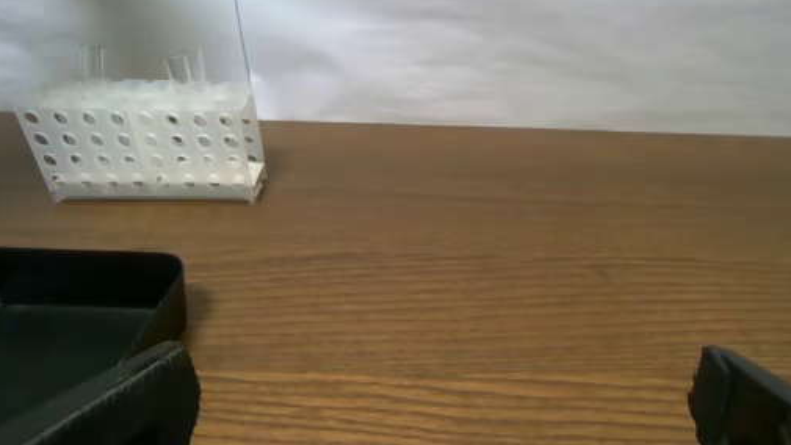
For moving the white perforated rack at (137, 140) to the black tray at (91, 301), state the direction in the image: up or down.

Down.

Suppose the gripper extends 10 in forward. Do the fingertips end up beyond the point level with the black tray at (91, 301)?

Yes.

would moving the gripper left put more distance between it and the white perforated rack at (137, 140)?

No.

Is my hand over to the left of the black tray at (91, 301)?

No.

